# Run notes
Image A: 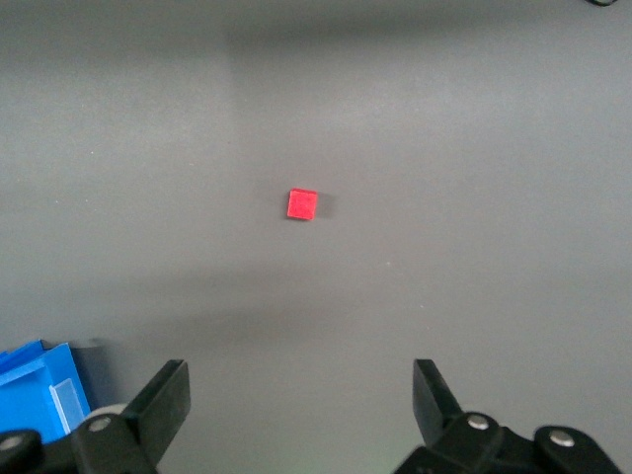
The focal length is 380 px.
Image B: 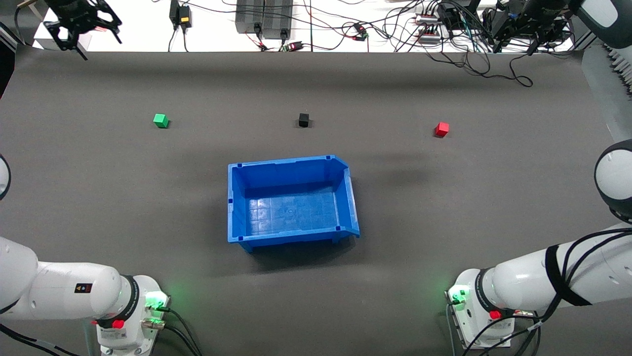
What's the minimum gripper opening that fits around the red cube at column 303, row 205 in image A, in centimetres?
3.9 cm.
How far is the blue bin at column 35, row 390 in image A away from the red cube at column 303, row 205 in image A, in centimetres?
50.7 cm.
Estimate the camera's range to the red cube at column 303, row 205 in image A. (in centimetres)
53.1 cm.
